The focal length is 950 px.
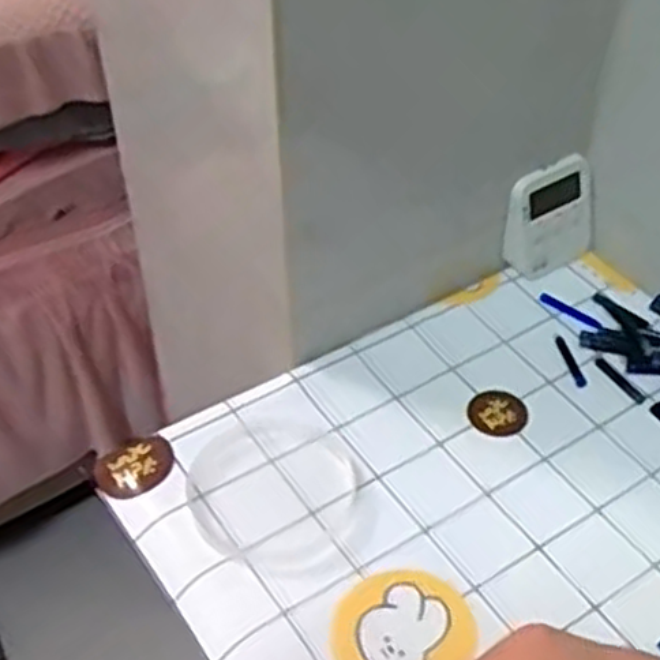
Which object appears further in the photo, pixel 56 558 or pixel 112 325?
pixel 56 558

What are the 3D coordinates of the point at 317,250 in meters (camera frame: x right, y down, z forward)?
(-0.010, -0.062, 0.748)

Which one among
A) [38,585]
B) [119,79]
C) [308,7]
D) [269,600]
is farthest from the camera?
[38,585]

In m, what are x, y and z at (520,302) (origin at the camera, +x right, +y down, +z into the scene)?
(0.143, -0.021, 0.708)

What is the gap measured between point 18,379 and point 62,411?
77 mm

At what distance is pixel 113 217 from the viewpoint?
1.16 metres

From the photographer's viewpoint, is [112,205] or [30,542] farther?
[30,542]

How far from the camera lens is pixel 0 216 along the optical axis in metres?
1.14

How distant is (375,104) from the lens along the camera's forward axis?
670 millimetres

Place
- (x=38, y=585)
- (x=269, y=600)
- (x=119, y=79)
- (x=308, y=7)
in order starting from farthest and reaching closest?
(x=38, y=585), (x=119, y=79), (x=308, y=7), (x=269, y=600)

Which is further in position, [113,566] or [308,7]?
[113,566]

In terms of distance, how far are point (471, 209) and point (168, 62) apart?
529 millimetres

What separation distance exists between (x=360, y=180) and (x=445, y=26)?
0.13 metres

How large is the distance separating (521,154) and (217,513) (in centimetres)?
35.9

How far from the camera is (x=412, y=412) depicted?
2.081 feet

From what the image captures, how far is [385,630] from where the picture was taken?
20.42 inches

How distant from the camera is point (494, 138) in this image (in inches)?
28.28

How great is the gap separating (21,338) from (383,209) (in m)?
0.56

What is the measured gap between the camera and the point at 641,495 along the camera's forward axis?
0.58m

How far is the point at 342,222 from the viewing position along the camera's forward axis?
73.6 centimetres

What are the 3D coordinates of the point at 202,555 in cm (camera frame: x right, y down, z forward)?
(-7.4, 13.1, 55.7)

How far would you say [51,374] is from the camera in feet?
3.85

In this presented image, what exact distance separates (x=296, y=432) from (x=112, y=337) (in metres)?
0.62
